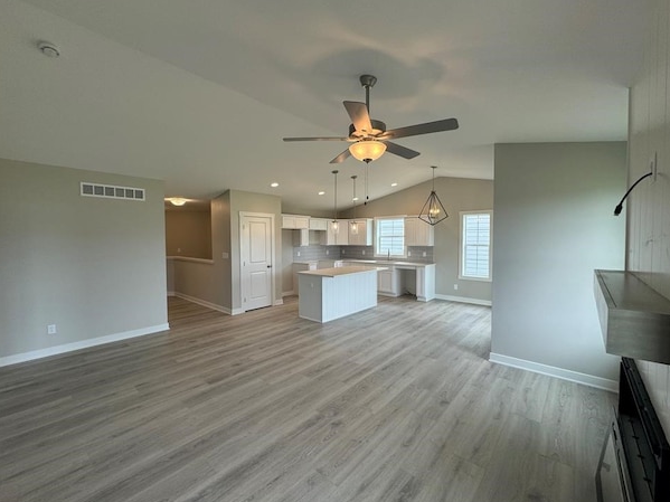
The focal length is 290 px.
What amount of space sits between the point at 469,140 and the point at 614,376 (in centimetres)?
299

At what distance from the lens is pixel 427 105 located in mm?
2691

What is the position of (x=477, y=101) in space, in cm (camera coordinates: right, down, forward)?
(120, -127, 251)

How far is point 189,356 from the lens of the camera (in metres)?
3.93

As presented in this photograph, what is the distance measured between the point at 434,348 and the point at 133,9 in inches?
181

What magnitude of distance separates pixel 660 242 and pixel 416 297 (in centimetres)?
647

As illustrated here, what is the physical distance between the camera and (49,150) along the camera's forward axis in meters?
3.55

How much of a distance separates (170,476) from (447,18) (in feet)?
10.7

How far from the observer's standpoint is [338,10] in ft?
5.21

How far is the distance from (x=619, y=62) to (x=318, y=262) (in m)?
6.92

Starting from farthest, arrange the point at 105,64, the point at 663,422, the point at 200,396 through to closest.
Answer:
the point at 200,396, the point at 105,64, the point at 663,422

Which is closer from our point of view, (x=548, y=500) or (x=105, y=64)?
(x=548, y=500)

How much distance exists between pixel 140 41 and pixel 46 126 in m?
2.02

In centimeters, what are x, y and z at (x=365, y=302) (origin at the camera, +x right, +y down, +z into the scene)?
(65, 112, 642)

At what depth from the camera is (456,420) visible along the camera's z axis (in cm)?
260

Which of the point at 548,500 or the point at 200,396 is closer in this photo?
the point at 548,500

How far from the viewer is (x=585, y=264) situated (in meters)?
3.22

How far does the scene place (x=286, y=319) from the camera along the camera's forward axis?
5.75m

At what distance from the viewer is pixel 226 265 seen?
623cm

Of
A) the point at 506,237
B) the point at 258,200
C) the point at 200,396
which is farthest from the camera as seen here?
the point at 258,200

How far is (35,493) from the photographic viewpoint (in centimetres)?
182

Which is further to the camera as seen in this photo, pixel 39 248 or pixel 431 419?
pixel 39 248

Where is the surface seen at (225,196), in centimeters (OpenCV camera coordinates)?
(-232, -116, 614)
